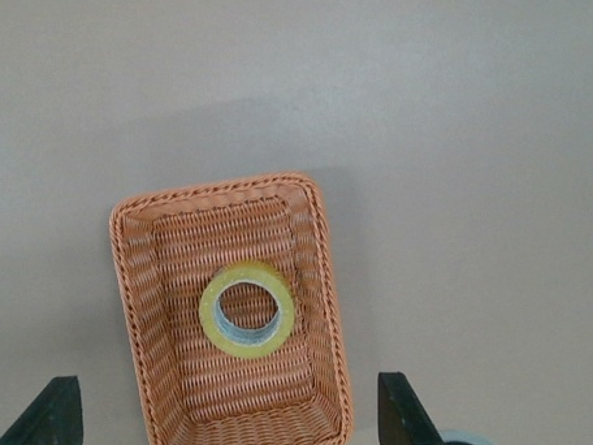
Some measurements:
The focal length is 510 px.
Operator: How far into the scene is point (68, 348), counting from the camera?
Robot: 63.6 cm
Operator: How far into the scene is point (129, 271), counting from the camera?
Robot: 57.5 cm
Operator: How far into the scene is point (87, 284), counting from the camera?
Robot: 62.6 cm
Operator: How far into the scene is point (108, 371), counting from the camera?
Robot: 64.5 cm
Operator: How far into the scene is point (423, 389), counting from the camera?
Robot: 67.5 cm
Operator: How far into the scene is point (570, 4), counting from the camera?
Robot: 61.4 cm
